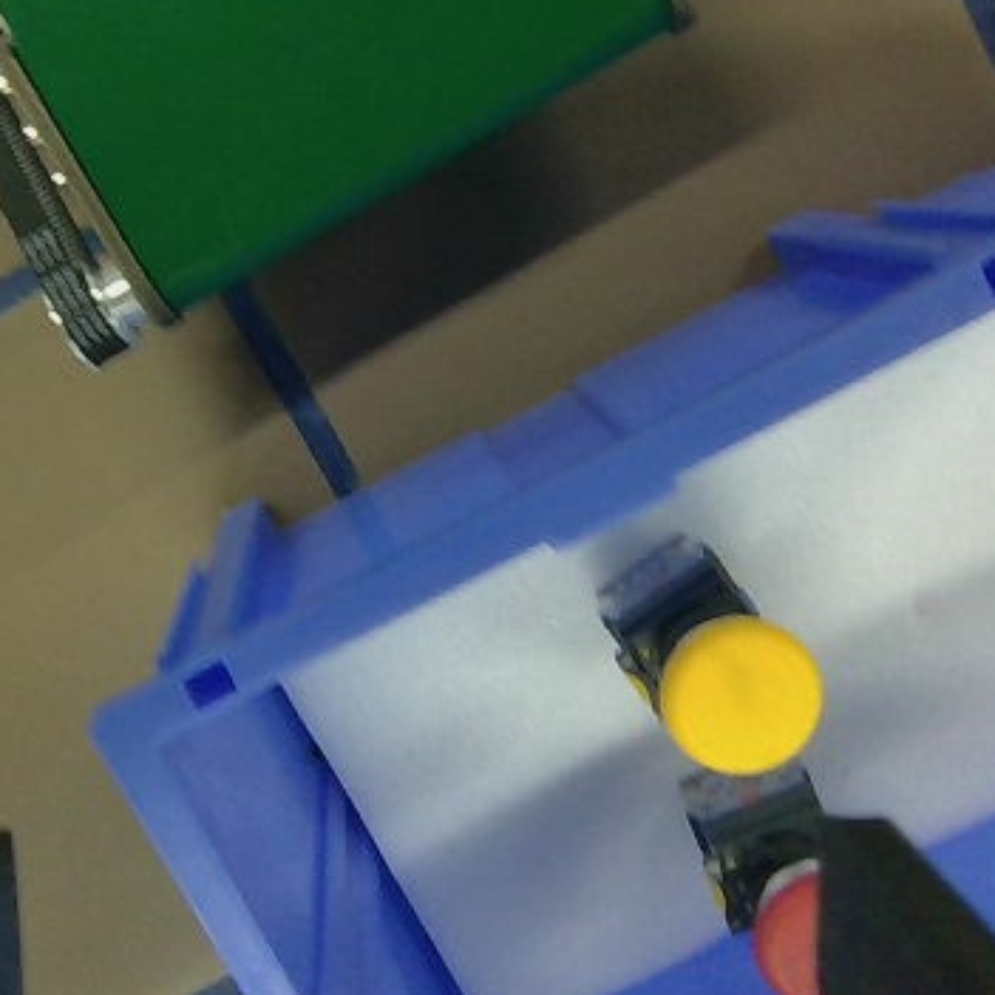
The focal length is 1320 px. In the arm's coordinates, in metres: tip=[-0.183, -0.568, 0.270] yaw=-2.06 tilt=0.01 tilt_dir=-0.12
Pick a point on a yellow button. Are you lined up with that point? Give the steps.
Yellow button: at (738, 687)
Spot straight below the gripper: (371, 588)
Gap right in the image: about 0.086 m
Gap up in the image: about -0.032 m
Image right, in the arm's axes = (cos(yaw), sin(yaw)) = (cos(-2.06), sin(-2.06)) = (-0.470, -0.883)
Image up, in the arm's axes = (-sin(yaw), cos(yaw)) = (0.883, -0.470)
Move = gap right * image right + gap up * image up = 0.086 * (-0.470, -0.883) + (-0.032) * (0.883, -0.470) = (-0.069, -0.061) m
Goal = tip + move = (-0.183, -0.568) + (-0.069, -0.061) = (-0.252, -0.629) m
Distance to move = sqrt((-0.069)^2 + (-0.061)^2) = 0.092 m
Lined up (within 0.02 m)? 0.092 >= 0.02, so no
